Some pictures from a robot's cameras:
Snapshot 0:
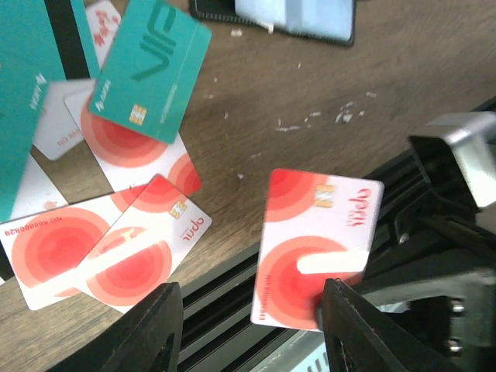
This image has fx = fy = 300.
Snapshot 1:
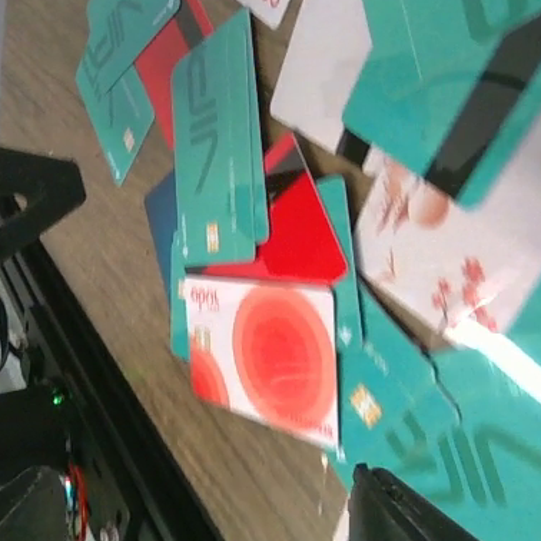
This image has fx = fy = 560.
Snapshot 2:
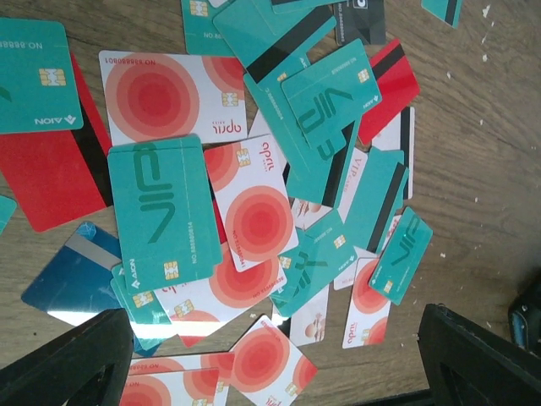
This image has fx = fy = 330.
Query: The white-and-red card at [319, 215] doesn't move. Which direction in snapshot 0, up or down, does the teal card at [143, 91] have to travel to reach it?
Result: Down.
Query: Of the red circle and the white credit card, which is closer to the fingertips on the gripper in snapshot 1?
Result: The red circle.
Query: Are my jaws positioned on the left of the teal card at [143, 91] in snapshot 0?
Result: No.
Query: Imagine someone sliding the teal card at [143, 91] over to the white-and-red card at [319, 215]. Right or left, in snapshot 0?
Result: Right.
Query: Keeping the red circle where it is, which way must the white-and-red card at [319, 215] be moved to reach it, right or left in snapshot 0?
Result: Left.
